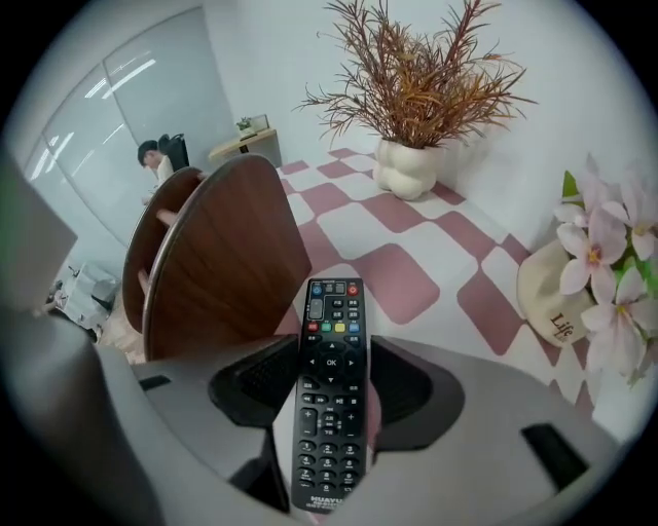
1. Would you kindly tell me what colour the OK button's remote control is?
It's black.
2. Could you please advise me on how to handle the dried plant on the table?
Please lift it by its pot and avoid touching the brittle-looking branches.
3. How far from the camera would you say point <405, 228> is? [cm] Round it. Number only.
19
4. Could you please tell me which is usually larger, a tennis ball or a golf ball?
A tennis ball is larger than a golf ball.
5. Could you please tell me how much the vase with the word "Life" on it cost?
Sorry, I can't tell its price.
